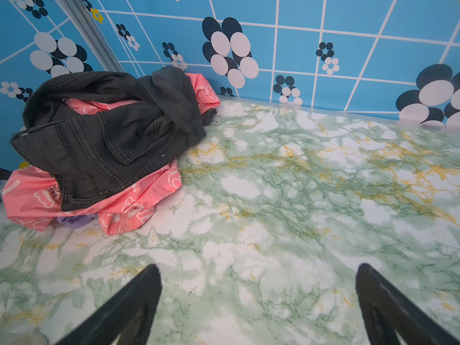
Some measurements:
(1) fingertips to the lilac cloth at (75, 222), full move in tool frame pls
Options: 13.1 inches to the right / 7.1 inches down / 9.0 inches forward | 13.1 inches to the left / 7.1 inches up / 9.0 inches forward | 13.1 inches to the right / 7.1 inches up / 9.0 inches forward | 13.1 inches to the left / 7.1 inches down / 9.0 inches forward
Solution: 13.1 inches to the left / 7.1 inches down / 9.0 inches forward
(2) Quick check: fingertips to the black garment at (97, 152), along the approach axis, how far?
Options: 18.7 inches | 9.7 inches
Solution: 9.7 inches
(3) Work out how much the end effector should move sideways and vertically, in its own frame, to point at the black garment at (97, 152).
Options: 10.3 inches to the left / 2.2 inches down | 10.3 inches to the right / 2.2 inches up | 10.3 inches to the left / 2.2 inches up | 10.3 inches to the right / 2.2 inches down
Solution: 10.3 inches to the left / 2.2 inches down
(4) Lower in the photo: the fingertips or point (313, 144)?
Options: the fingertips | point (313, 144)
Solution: the fingertips
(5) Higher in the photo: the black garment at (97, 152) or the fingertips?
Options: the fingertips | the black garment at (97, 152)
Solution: the black garment at (97, 152)
